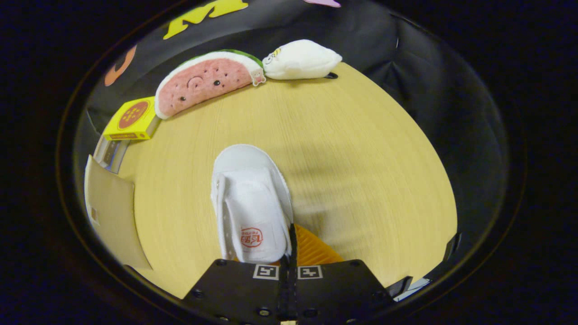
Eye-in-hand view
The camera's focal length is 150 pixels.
The range from the camera to the spot at (177, 170) is 195 mm.
Along the camera's viewing axis, the spot at (355, 200) is 170 mm out.
Comparing how far the spot at (237, 105) and the spot at (248, 130) are from the camera, the nearer is the spot at (248, 130).
